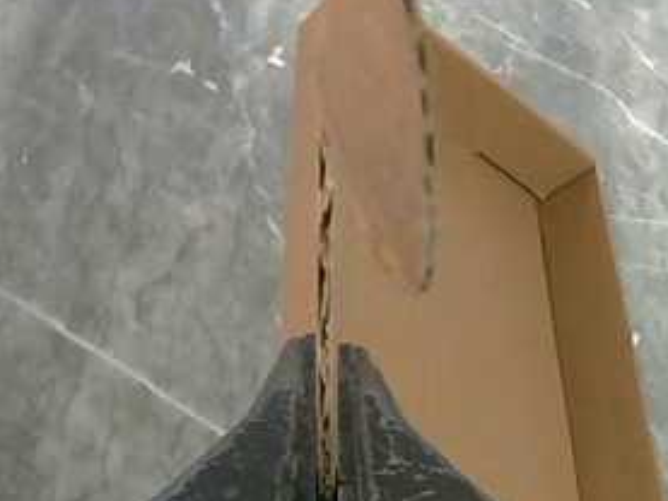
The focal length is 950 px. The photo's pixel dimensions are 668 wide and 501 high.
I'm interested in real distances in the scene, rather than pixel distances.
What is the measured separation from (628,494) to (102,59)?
0.922 ft

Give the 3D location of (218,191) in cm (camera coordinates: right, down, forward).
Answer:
(-4.7, -2.4, 38.5)

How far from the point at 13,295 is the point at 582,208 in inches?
8.64

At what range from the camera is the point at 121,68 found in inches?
16.36

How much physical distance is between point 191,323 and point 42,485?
0.077 m

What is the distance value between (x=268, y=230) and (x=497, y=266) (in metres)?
0.094

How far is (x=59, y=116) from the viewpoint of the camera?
1.312 ft

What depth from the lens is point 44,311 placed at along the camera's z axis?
0.352 m

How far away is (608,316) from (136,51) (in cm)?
23.3

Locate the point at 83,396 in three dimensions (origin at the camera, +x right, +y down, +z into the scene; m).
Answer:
(-0.089, 0.052, 0.336)

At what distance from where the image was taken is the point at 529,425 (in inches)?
12.21

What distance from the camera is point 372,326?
0.894 ft

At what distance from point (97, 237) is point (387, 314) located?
0.470 feet

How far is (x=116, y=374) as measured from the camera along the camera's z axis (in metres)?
0.341

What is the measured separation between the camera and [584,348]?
336 millimetres

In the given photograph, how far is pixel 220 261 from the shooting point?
1.207 feet

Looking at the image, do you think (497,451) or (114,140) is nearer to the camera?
(497,451)

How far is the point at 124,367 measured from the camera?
34.2 centimetres

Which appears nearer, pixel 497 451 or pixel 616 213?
pixel 497 451

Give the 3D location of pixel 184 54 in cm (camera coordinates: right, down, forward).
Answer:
(-6.7, -8.8, 42.2)
